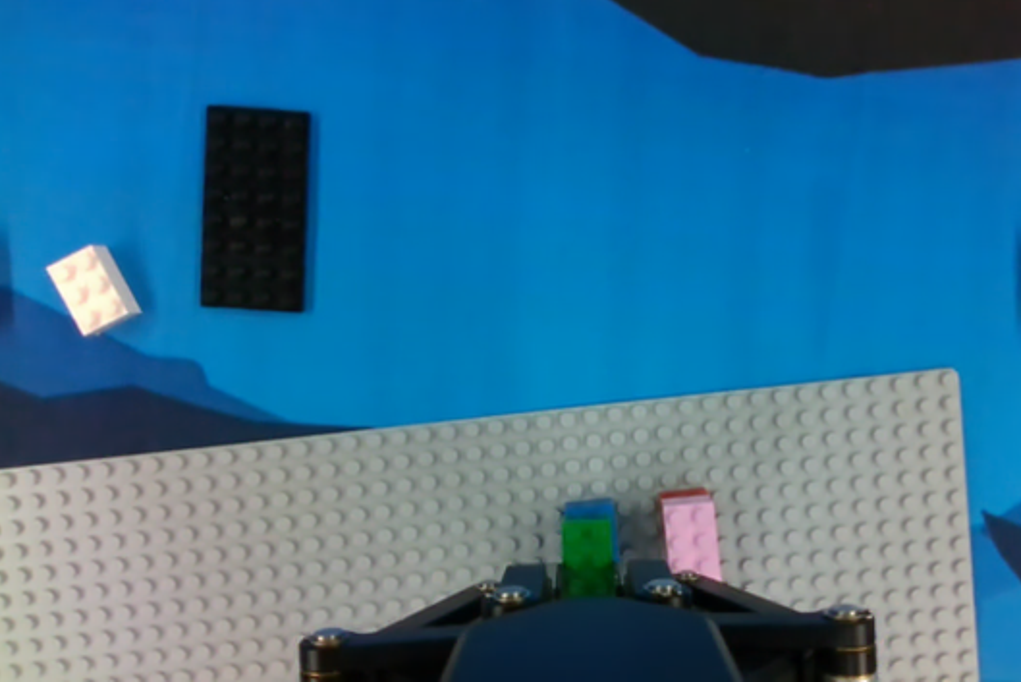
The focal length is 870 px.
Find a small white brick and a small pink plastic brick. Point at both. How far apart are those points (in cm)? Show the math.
Small white brick: pixel (93, 288), depth ≈ 27.5 cm
Small pink plastic brick: pixel (689, 514), depth ≈ 27.8 cm
Difference in the image plane ≈ 20.1 cm
Depth difference = 27.8 - 27.5 = 0.3 cm
Total distance = √(difference in the image plane² + depth difference²) = √(20.1² + 0.3²) = 20.1 cm
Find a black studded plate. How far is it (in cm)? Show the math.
Pixel: (255, 182)
Edges: (252, 307), (259, 109)
Apparent size = √((259 - 252)² + (307 - 109)²) = 198 px
Real size ≈ 6.4 cm
Depth = focal length × real size / apparent size = 870 × 6.4 / 198 = 28.1 cm
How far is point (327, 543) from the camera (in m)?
0.293
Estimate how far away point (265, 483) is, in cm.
29.1
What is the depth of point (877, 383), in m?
0.292
